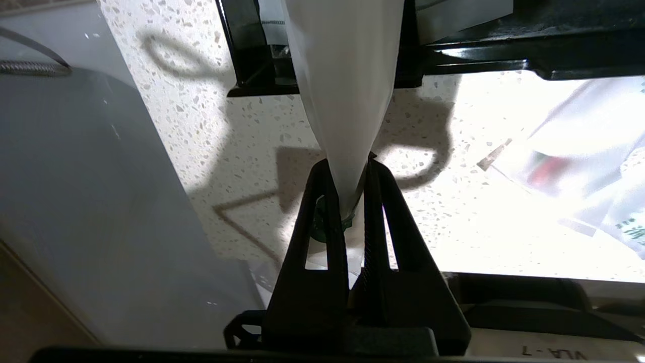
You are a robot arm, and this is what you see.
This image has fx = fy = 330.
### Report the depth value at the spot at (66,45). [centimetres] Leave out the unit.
48.2

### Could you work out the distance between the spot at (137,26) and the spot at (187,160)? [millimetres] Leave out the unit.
94

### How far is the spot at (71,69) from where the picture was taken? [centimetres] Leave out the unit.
50.3

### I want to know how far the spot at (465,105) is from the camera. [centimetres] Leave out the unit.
18.6

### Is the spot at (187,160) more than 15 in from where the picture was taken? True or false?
False.

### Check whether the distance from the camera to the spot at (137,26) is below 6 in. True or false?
False.

